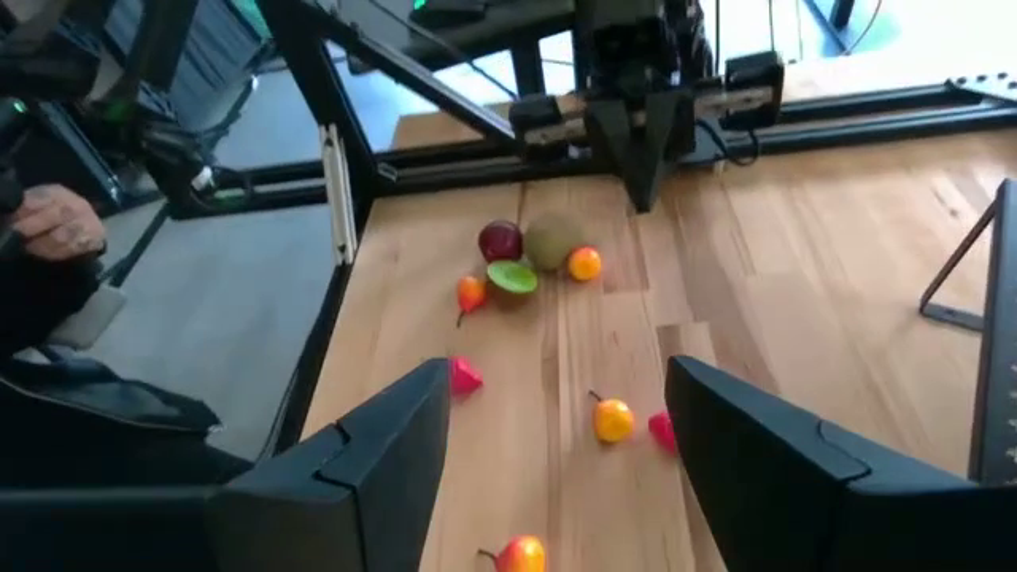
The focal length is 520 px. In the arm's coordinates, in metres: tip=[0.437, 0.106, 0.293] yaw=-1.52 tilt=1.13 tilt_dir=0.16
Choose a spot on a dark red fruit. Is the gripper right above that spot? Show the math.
Dark red fruit: at (499, 240)
Going straight down, the gripper lands: below the image
Error right in the image: about -0.083 m
Error up in the image: about 0.321 m
Image right, in the arm's axes = (cos(yaw), sin(yaw)) = (cos(-1.52), sin(-1.52)) = (0.051, -0.999)
Image up, in the arm's axes = (-sin(yaw), cos(yaw)) = (0.999, 0.051)
Move = error right * image right + error up * image up = -0.083 * (0.051, -0.999) + 0.321 * (0.999, 0.051) = (0.316, 0.099) m
New position = tip + move = (0.437, 0.106) + (0.316, 0.099) = (0.753, 0.205) m
Length of the move = sqrt(0.316^2 + 0.099^2) = 0.331 m
Lined up (within 0.02 m)? 0.331 >= 0.02, so no
